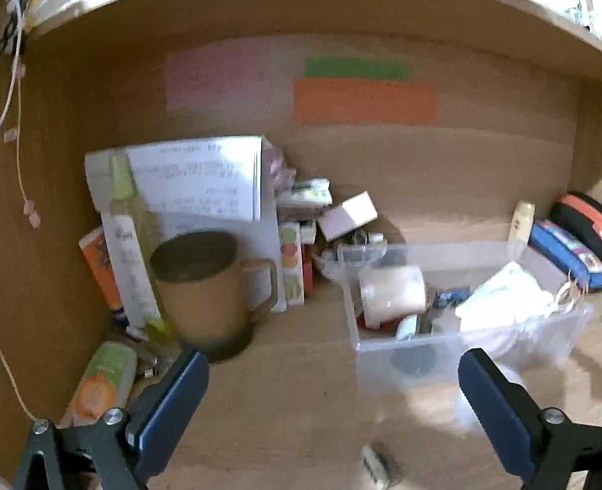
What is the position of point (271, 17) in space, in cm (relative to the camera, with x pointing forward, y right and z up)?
(26.0, -3.9, 24.6)

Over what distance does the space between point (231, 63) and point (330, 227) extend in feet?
0.852

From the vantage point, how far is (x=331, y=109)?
1.255 feet

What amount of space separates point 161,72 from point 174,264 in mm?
281

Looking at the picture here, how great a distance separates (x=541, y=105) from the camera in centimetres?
36.0

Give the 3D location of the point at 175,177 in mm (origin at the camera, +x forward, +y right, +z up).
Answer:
(259, -116, 63)

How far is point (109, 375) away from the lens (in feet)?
0.789

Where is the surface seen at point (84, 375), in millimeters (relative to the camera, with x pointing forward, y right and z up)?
(234, -228, -126)

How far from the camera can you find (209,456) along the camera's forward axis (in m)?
0.198

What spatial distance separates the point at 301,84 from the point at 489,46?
26.8 centimetres

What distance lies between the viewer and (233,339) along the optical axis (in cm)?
29.4

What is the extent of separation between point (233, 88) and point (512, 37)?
0.353m

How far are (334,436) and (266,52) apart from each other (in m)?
0.436

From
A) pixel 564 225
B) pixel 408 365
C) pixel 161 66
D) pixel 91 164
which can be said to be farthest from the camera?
pixel 564 225

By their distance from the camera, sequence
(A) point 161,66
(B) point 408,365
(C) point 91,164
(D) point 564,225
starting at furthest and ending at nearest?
(D) point 564,225 → (A) point 161,66 → (C) point 91,164 → (B) point 408,365

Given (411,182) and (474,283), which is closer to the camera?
(474,283)

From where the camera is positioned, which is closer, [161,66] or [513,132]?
[161,66]

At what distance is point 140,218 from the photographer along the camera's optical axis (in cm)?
27.4

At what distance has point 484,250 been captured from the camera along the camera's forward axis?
0.343m

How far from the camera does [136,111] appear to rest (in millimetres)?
362

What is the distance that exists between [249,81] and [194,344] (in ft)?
1.071

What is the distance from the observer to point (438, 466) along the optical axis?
17.1cm
